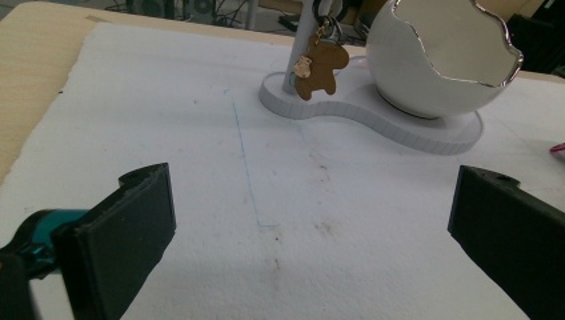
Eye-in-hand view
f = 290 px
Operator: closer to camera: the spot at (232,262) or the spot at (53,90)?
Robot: The spot at (232,262).
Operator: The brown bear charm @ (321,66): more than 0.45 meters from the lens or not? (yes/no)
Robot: No.
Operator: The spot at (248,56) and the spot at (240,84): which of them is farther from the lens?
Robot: The spot at (248,56).
